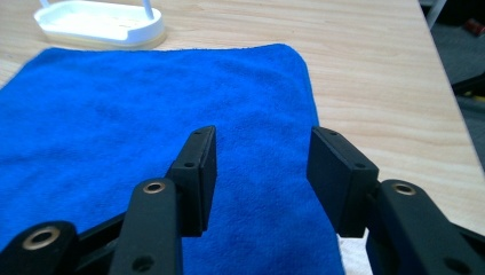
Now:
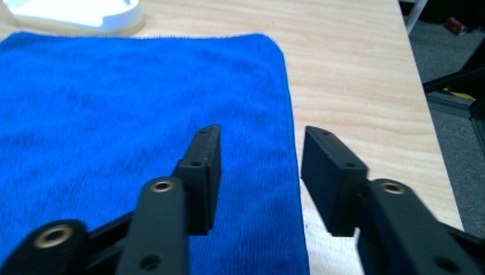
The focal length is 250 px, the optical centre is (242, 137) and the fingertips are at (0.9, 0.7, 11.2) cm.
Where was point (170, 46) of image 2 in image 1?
[192, 58]
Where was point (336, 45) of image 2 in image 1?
[360, 53]
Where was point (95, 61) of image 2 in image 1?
[120, 75]
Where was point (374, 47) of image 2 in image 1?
[399, 55]
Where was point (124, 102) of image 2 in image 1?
[149, 115]
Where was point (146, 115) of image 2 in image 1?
[172, 127]
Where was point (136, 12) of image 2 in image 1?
[159, 25]
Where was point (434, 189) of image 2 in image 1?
[475, 204]
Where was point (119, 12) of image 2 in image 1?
[143, 25]
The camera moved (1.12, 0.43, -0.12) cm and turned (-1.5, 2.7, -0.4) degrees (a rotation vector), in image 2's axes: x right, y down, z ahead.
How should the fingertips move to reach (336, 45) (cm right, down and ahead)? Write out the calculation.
In image 1: (360, 53)
Lens distortion: small
Corrected for the turn = (360, 53) rotated by (1.5, -2.7, 0.4) degrees = (347, 48)
Disparity in x = 347 - 336 = 11 px
Pixels from centre = 347 - 242 = 105 px
Depth = (focal length · move right - pixels from centre · move ahead) / disparity = (250 · 1.12 - 105 · (-0.12)) / 11 = (280 - (-12.6)) / 11 = 292.6 / 11 = 26.6 cm
Right of the camera ≈ 10.2 cm
Down from the camera ≈ -9.9 cm
Offset = (right, down, depth) - fingertips = (10.2, -9.9, 26.6) - (0.9, 0.7, 11.2) = (9.3, -10.6, 15.4) cm
Between the fingers? no
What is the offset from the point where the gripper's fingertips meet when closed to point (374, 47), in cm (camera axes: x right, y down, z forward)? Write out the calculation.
In image 1: (399, 55)
Lens distortion: small
Corrected for the turn = (399, 55) rotated by (1.5, -2.7, 0.4) degrees = (385, 51)
Disparity in x = 385 - 374 = 11 px
Pixels from centre = 385 - 242 = 143 px
Depth = (focal length · move right - pixels from centre · move ahead) / disparity = (250 · 1.12 - 143 · (-0.12)) / 11 = (280 - (-17.16)) / 11 = 297.16 / 11 = 27.0 cm
Right of the camera ≈ 14.5 cm
Down from the camera ≈ -9.8 cm
Offset = (right, down, depth) - fingertips = (14.5, -9.8, 27.0) - (0.9, 0.7, 11.2) = (13.6, -10.5, 15.8) cm
Between the fingers? no
